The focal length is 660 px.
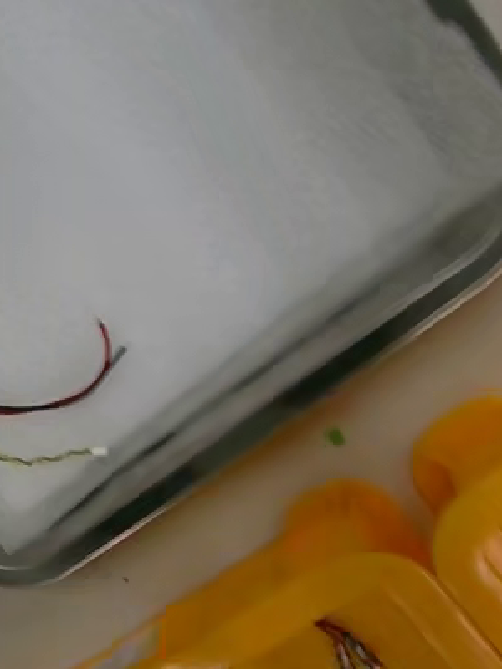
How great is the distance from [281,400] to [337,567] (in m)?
0.057

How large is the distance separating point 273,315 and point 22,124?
11.1 cm

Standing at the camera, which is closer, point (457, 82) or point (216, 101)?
point (457, 82)

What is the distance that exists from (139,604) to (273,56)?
22.7 cm

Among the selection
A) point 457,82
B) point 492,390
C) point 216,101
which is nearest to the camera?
point 457,82

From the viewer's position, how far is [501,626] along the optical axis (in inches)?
8.04

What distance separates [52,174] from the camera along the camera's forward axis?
0.233 meters

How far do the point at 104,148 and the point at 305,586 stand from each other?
0.526 ft

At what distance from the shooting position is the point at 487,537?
196 mm

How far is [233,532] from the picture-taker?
27.5 centimetres

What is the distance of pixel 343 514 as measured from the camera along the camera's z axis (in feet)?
0.836

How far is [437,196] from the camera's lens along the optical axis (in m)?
0.231

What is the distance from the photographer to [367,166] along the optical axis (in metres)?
0.229

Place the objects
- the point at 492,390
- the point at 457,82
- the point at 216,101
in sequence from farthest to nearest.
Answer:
the point at 492,390 → the point at 216,101 → the point at 457,82

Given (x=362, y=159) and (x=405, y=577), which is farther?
(x=362, y=159)

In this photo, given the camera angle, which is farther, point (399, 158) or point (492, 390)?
point (492, 390)

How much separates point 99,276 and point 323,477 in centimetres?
11.9

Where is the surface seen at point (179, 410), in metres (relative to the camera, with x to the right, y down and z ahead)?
(-0.027, 0.029, 0.250)

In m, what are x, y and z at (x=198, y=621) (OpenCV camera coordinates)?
(-0.019, 0.103, 0.228)

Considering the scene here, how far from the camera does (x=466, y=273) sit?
8.36 inches

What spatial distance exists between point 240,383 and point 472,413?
0.287 ft

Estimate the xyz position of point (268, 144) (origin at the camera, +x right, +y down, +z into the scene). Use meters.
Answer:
(0.005, -0.063, 0.229)

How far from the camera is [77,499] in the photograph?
256mm
